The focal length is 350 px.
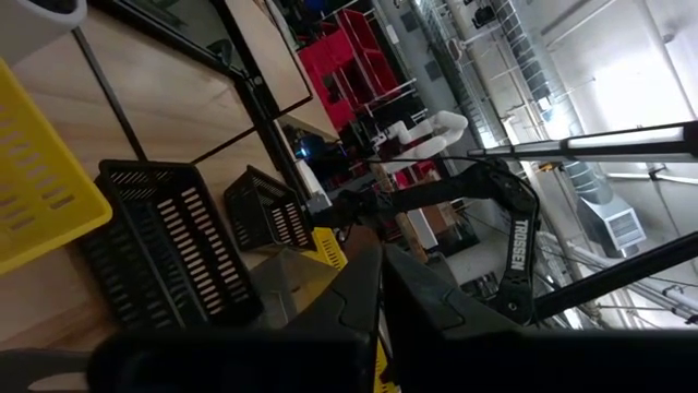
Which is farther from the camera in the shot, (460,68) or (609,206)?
(460,68)

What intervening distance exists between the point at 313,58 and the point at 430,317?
207.7 cm

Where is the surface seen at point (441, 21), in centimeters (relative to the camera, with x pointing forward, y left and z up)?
(360.9, -91.9, 183.5)

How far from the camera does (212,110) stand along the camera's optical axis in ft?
1.804

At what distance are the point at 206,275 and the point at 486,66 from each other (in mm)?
3826

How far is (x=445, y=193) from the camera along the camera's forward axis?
2.322 ft

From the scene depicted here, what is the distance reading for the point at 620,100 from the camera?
2.531 meters

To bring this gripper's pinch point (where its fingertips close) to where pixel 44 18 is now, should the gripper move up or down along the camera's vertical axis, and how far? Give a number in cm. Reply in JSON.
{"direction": "up", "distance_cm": 12.5}

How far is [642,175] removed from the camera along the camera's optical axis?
2774 millimetres

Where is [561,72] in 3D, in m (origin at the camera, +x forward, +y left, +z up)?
(3.021, -1.808, 1.098)

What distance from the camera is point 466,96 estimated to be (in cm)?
368.3

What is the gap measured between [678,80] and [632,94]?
42.5cm

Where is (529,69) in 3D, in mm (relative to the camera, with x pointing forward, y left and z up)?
(3200, -1623, 1191)

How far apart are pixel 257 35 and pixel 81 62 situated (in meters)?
0.163

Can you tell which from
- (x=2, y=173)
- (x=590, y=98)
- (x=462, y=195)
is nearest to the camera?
(x=2, y=173)

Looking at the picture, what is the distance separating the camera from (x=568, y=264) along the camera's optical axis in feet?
11.596

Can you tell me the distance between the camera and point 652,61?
216.7 centimetres

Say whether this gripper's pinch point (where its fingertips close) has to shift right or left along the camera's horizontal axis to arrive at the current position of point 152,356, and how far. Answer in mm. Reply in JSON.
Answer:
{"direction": "left", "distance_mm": 29}

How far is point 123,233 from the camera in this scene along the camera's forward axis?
223 millimetres

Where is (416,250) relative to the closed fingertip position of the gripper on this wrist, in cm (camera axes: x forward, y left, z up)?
(210.7, -39.3, -29.8)

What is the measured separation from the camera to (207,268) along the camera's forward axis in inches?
12.65

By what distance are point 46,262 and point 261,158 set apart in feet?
1.553

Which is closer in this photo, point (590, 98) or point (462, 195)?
point (462, 195)

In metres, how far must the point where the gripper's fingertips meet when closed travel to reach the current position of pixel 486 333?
0.057

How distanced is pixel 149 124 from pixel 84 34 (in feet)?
0.328

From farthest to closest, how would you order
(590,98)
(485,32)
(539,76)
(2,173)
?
1. (485,32)
2. (539,76)
3. (590,98)
4. (2,173)

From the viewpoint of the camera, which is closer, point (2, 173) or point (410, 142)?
point (2, 173)
